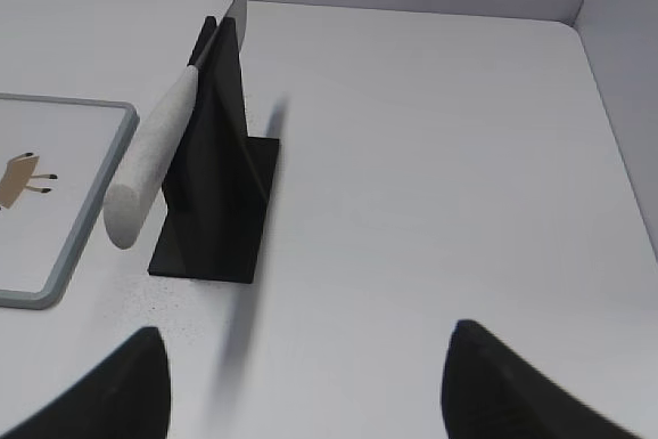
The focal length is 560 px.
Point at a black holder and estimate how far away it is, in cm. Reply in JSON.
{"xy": [216, 171], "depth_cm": 40.3}
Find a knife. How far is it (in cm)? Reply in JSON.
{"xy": [155, 154], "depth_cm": 29.2}
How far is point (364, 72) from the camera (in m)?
0.579
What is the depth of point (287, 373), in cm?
37.8
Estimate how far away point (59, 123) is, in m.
0.514
